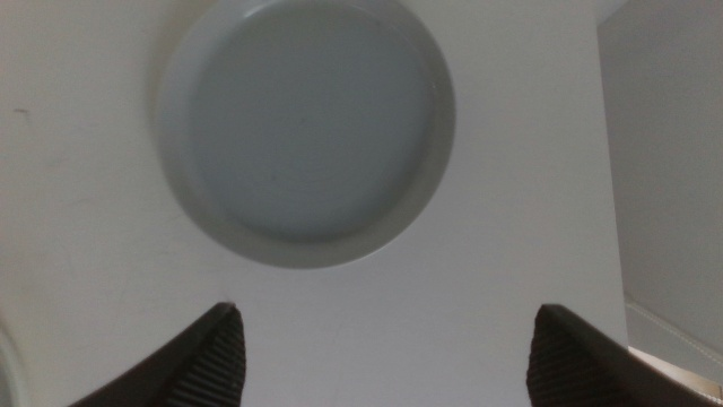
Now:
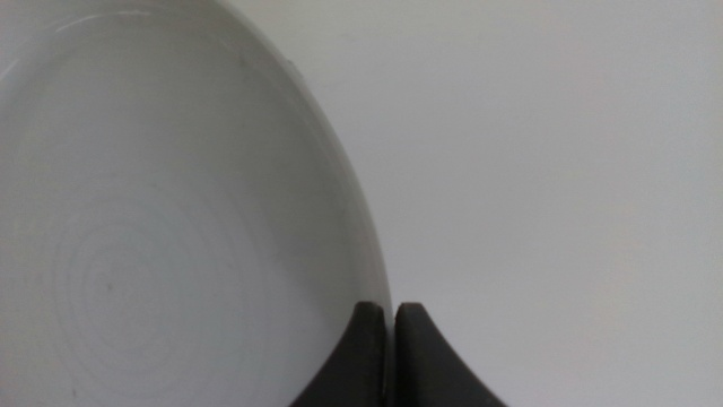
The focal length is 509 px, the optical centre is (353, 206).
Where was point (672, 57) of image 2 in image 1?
[527, 81]
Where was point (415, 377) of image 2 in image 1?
on the gripper
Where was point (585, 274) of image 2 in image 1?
[480, 190]
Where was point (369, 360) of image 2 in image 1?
on the gripper
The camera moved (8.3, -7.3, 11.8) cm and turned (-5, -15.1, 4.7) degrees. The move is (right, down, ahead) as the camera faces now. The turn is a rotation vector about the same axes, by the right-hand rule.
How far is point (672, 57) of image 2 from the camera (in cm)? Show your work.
Same point in image 1: (527, 81)
Lens distortion: small
Without the rotation = (527, 81) rotated by (5, 15.1, -4.7) degrees = (689, -11)
Shift in y = -11 - 57 = -68 px
Pixels from centre = -11 - 206 = -217 px
Depth = (focal length * move down - pixels from centre * move ahead) / shift = (509 * (-7.3) - (-217) * 11.8) / (-68) = (-3715.7 - (-2560.6)) / (-68) = -1155.1 / (-68) = 17.0 cm
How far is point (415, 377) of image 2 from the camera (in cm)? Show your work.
Same point in image 1: it moves with the camera, so can't triangulate
Estimated depth ~ 8.6 cm
